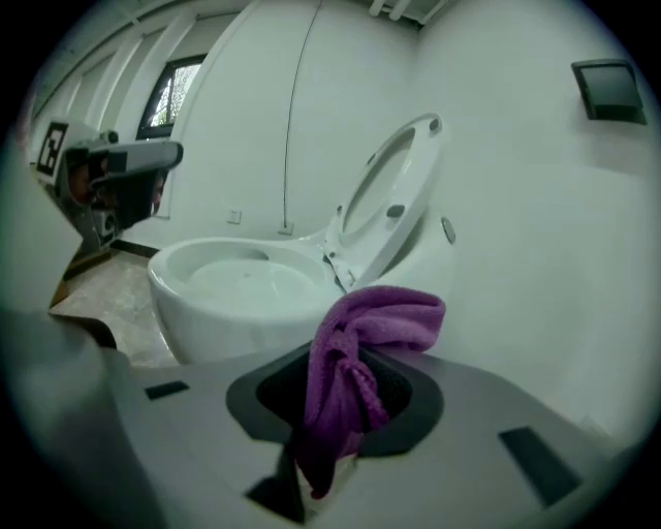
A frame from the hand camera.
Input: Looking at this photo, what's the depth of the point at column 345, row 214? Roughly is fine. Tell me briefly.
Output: The point at column 345, row 214 sits about 0.45 m away.
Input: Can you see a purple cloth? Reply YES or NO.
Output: YES.
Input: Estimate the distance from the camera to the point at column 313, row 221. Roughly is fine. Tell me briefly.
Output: About 0.96 m from the camera.
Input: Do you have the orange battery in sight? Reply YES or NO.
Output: NO.
